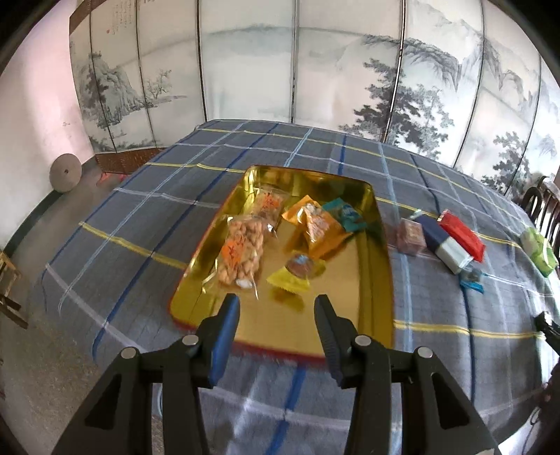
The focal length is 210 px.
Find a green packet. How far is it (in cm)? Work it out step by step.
Pixel: (343, 212)
Edge pixels: (330, 201), (360, 230)
Apparent size = sqrt((360 - 330)^2 + (230 - 201)^2) = 42 px
Actual size ≈ 5.6 cm
Depth = focal length * actual size / apparent size = 210 * 5.6 / 42 = 28.0 cm
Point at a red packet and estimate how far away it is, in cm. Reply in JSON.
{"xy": [452, 225], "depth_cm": 27.7}
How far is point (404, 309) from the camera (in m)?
0.20
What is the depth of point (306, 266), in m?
0.21
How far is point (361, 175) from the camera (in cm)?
38.5
